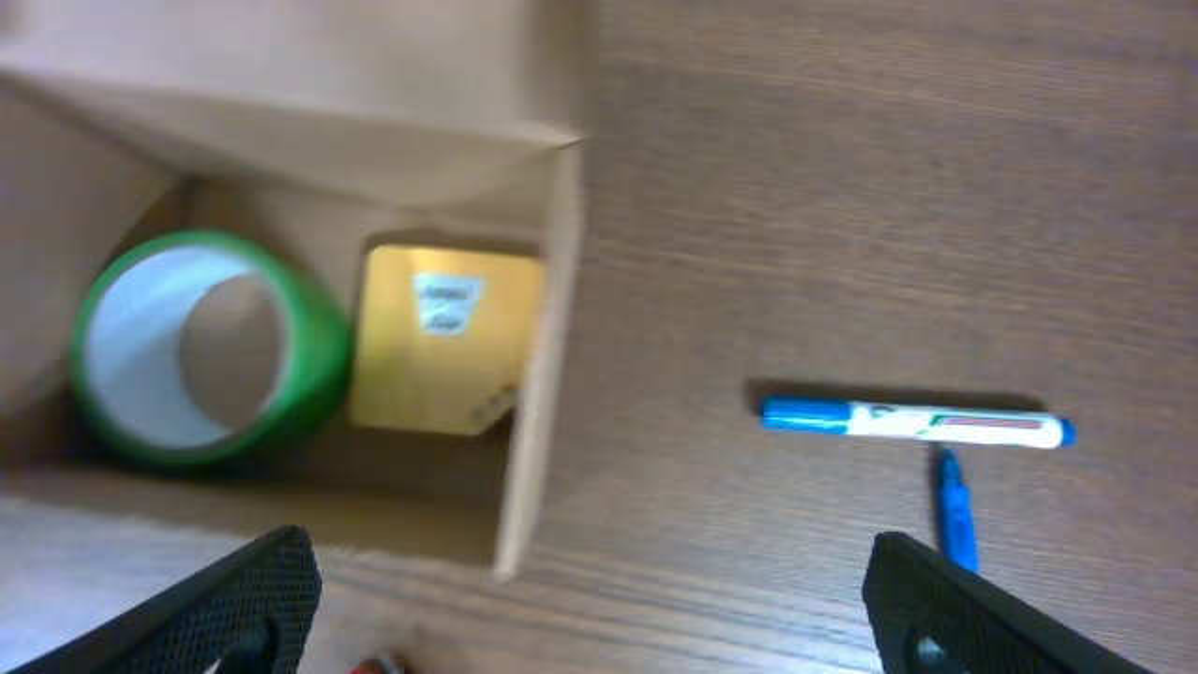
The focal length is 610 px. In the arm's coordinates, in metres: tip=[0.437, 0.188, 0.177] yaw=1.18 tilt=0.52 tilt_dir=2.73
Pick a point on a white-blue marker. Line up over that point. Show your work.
White-blue marker: at (809, 414)
Where the gripper would land: (589, 449)
Offset right in the image ≈ 0.097 m
Offset up in the image ≈ 0.017 m
Image right, in the arm's axes = (cos(yaw), sin(yaw)) = (cos(1.18), sin(1.18)) = (0.381, 0.925)
Image up, in the arm's axes = (-sin(yaw), cos(yaw)) = (-0.925, 0.381)
Move = offset right · image right + offset up · image up = 0.097 · (0.381, 0.925) + 0.017 · (-0.925, 0.381) = (0.021, 0.096) m
Goal = tip + move = (0.437, 0.188) + (0.021, 0.096) = (0.458, 0.284) m
Length of the move = √(0.021² + 0.096²) = 0.098 m
Lined up already (within 0.02 m)? 0.098 ≥ 0.02, so no
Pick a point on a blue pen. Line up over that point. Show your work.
Blue pen: at (959, 540)
Where the gripper would land: (589, 449)
Offset right in the image ≈ 0.165 m
Offset up in the image ≈ -0.039 m
Image right, in the arm's axes = (cos(yaw), sin(yaw)) = (cos(1.18), sin(1.18)) = (0.381, 0.925)
Image up, in the arm's axes = (-sin(yaw), cos(yaw)) = (-0.925, 0.381)
Move = offset right · image right + offset up · image up = 0.165 · (0.381, 0.925) + (-0.039) · (-0.925, 0.381) = (0.099, 0.138) m
Goal = tip + move = (0.437, 0.188) + (0.099, 0.138) = (0.536, 0.326) m
Length of the move = √(0.099² + 0.138²) = 0.170 m
Lined up already (within 0.02 m)? 0.170 ≥ 0.02, so no
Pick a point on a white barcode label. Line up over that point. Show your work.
White barcode label: at (446, 293)
Where the gripper would land: (589, 449)
Offset right in the image ≈ -0.063 m
Offset up in the image ≈ 0.069 m
Image right, in the arm's axes = (cos(yaw), sin(yaw)) = (cos(1.18), sin(1.18)) = (0.381, 0.925)
Image up, in the arm's axes = (-sin(yaw), cos(yaw)) = (-0.925, 0.381)
Move = offset right · image right + offset up · image up = -0.063 · (0.381, 0.925) + 0.069 · (-0.925, 0.381) = (-0.088, -0.032) m
Goal = tip + move = (0.437, 0.188) + (-0.088, -0.032) = (0.349, 0.156) m
Length of the move = √((-0.088)² + (-0.032)²) = 0.094 m
Lined up already (within 0.02 m)? 0.094 ≥ 0.02, so no
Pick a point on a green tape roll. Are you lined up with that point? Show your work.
Green tape roll: at (143, 412)
Where the gripper would land: (589, 449)
Offset right in the image ≈ -0.181 m
Offset up in the image ≈ 0.016 m
Image right, in the arm's axes = (cos(yaw), sin(yaw)) = (cos(1.18), sin(1.18)) = (0.381, 0.925)
Image up, in the arm's axes = (-sin(yaw), cos(yaw)) = (-0.925, 0.381)
Move = offset right · image right + offset up · image up = -0.181 · (0.381, 0.925) + 0.016 · (-0.925, 0.381) = (-0.084, -0.161) m
Goal = tip + move = (0.437, 0.188) + (-0.084, -0.161) = (0.353, 0.027) m
Length of the move = √((-0.084)² + (-0.161)²) = 0.182 m
Lined up (within 0.02 m)? 0.182 ≥ 0.02, so no
